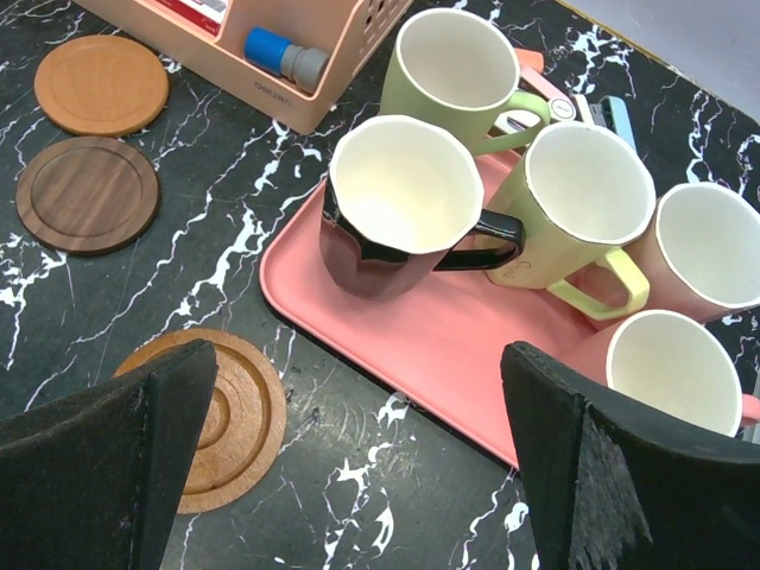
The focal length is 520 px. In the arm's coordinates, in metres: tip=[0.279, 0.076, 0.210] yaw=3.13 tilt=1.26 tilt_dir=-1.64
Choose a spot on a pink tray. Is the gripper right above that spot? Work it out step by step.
Pink tray: pixel (436, 344)
Going straight down, the gripper lands at: (311, 432)
Error right in the picture: about 0.084 m
Error up in the picture: about 0.060 m
Picture right, in the arm's axes = (cos(yaw), sin(yaw)) = (cos(3.13), sin(3.13)) = (-1.000, 0.012)
Picture up, in the arm's axes = (-sin(yaw), cos(yaw)) = (-0.012, -1.000)
Move = error right * picture right + error up * picture up = 0.084 * (-1.000, 0.012) + 0.060 * (-0.012, -1.000) = (-0.085, -0.059) m
Target = tip + move = (0.279, 0.076) + (-0.085, -0.059) = (0.194, 0.017) m
Length of the move = sqrt((-0.085)^2 + (-0.059)^2) = 0.103 m
Lined up (within 0.02 m)? 0.103 >= 0.02, so no
